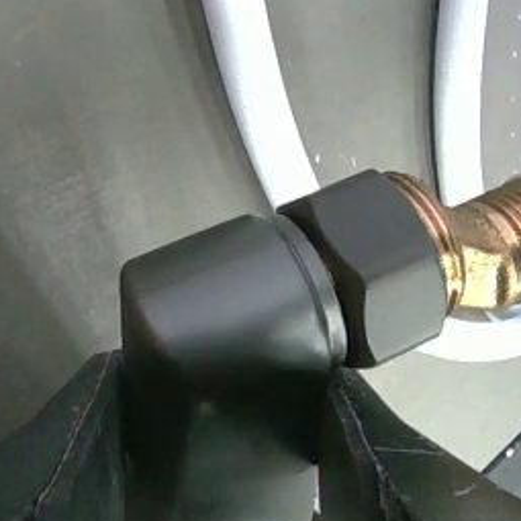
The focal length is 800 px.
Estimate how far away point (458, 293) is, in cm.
12.5
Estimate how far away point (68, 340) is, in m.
0.196
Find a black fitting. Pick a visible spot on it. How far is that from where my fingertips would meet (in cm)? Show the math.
Where the fingertips would meet: pixel (226, 376), depth ≈ 14.9 cm
Black fitting: pixel (362, 225), depth ≈ 11.7 cm
Forward = object depth − fingertip depth = 11.7 − 14.9 = -3.2 cm
Right of the fingertips ≈ 2.0 cm
Down from the fingertips ≈ -2.6 cm
Distance = √(forward² + right² + down²) = √((-3.2)² + 2.0² + (-2.6)²) = 4.6 cm
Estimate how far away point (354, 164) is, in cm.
24.3
